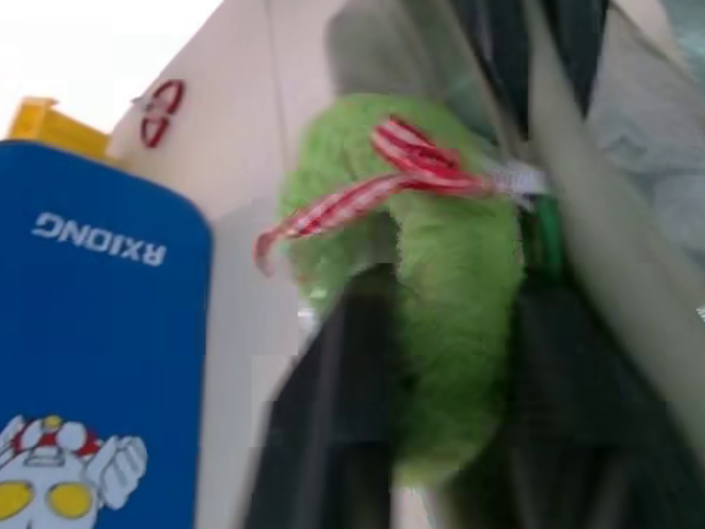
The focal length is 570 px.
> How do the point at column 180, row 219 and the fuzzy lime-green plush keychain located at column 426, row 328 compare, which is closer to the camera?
fuzzy lime-green plush keychain located at column 426, row 328
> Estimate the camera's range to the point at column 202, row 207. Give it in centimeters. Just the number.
55.1
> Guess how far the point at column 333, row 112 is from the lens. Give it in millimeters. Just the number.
104
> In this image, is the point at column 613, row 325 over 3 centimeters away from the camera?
yes
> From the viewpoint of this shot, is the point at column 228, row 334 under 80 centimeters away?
yes
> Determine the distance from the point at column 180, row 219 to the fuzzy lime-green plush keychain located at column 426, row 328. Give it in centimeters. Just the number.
44.7
